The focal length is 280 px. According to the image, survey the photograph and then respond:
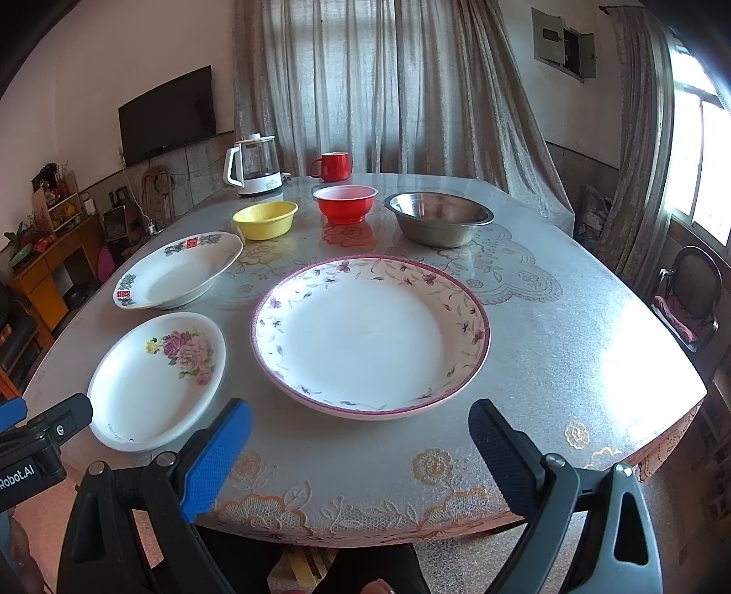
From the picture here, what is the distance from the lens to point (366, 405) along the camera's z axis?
0.186m

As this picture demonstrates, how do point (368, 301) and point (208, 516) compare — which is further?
point (368, 301)

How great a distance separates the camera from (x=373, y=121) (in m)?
1.557

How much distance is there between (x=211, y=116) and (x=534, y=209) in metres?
2.433

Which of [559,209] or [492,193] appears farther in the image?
[559,209]

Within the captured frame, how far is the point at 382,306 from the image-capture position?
0.281 metres

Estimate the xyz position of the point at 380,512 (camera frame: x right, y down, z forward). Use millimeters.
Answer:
(12, 114, 137)

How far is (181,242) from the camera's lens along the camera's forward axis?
0.377 meters

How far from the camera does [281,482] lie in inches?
5.95

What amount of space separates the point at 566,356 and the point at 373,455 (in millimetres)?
212

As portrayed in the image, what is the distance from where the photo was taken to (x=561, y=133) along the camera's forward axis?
1.551 meters

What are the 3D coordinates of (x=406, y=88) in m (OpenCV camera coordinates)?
(0.309, -1.522, 1.370)

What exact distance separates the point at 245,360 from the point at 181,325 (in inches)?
3.28

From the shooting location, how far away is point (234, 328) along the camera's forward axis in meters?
0.266

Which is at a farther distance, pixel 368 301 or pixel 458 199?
pixel 458 199

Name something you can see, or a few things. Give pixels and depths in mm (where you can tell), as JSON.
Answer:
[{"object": "yellow bowl", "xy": [265, 220]}, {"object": "red mug", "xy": [332, 166], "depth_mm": 734}, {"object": "red bowl", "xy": [346, 204], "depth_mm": 436}, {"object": "rose-print plate", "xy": [156, 379], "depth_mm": 203}, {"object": "purple-rimmed floral plate", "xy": [370, 336], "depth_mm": 249}, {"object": "white-based glass kettle", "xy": [254, 167]}]

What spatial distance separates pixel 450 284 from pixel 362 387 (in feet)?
0.480

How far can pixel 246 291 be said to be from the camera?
31.8 cm
